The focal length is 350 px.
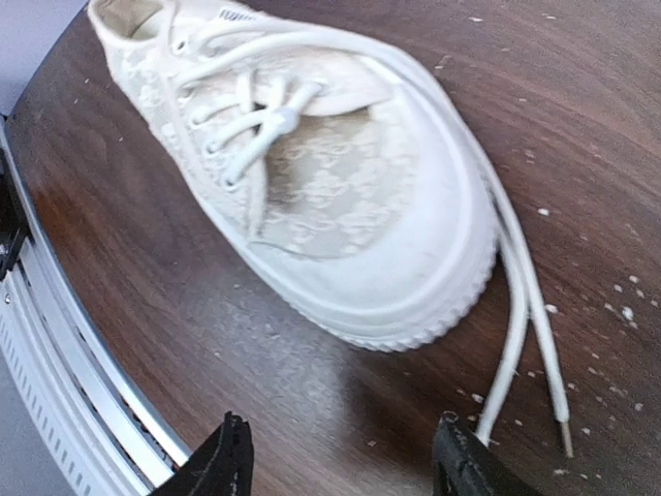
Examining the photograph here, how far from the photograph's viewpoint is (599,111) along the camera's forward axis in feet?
0.440

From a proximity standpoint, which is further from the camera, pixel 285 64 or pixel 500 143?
pixel 500 143

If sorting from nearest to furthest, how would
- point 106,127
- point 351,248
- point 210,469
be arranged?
point 210,469 < point 351,248 < point 106,127

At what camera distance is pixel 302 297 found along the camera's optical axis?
0.359 feet

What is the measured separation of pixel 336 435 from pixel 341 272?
3.35 inches

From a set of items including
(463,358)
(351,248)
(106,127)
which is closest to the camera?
(351,248)

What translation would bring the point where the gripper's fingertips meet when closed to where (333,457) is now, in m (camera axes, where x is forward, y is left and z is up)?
(0.046, 0.003, -0.040)

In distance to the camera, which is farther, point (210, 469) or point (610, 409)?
point (610, 409)

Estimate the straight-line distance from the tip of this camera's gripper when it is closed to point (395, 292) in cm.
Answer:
4.4

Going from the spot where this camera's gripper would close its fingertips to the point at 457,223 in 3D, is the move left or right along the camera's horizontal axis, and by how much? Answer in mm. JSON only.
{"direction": "right", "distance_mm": 33}

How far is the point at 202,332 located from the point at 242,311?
26 millimetres

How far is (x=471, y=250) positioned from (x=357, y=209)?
0.119 feet

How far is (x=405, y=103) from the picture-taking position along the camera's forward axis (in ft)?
0.358

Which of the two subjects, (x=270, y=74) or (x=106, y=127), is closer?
(x=270, y=74)

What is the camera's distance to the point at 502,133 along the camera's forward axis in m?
0.146

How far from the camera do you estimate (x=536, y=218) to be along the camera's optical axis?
5.33 inches

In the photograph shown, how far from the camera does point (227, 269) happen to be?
0.552 feet

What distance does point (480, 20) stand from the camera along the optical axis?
160mm

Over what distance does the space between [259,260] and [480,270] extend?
2.84 inches

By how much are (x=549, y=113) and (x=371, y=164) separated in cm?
10.7

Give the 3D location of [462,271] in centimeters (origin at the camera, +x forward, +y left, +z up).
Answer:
(9.8, -3.7, -0.7)

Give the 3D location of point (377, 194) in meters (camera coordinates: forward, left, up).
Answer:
(0.104, -0.013, 0.015)

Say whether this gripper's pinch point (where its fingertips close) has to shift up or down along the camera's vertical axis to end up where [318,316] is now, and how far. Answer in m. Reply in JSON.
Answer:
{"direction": "up", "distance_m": 0.032}

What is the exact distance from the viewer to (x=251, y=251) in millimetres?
116

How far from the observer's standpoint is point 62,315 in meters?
0.199

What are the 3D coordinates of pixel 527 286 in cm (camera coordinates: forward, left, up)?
(13.1, -8.0, -1.7)

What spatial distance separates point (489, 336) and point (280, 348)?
0.300ft
